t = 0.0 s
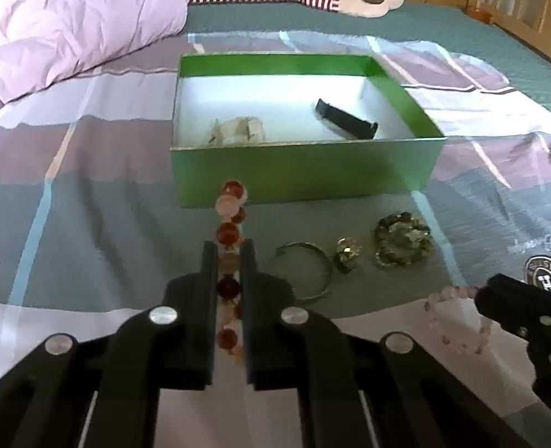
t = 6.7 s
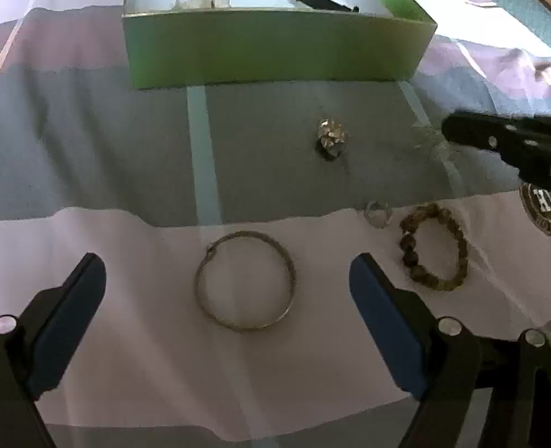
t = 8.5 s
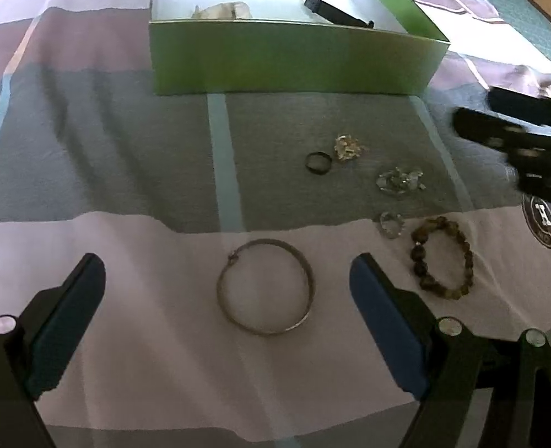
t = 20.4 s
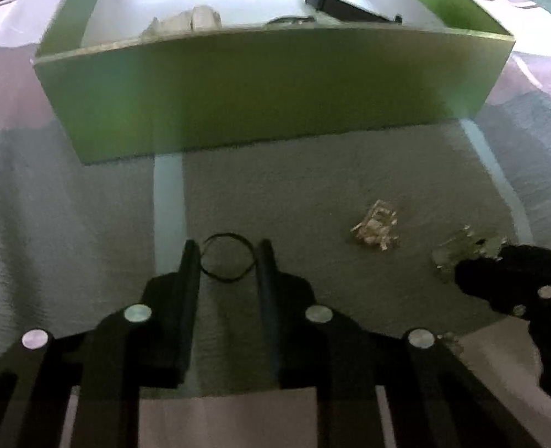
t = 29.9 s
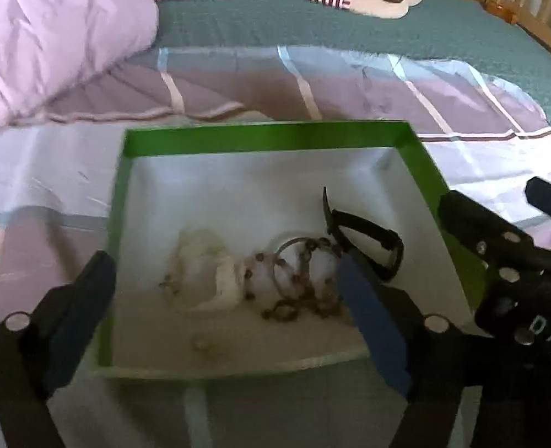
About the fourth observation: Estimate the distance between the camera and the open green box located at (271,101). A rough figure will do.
0.16m

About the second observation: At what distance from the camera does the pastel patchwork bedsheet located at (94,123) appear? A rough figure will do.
0.22m

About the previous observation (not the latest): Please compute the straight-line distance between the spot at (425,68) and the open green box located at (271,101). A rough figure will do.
0.09m

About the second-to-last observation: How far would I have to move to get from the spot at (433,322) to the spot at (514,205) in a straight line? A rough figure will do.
0.10m

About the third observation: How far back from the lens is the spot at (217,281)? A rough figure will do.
0.20m

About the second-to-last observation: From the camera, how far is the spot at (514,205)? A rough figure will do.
0.18m

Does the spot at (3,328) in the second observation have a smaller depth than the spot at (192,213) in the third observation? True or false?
true

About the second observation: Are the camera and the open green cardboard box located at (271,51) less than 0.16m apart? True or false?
false

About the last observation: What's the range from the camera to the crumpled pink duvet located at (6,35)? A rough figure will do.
0.28m

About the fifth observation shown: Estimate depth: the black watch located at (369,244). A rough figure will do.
0.30m

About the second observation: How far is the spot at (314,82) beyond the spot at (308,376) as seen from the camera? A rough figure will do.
0.10m

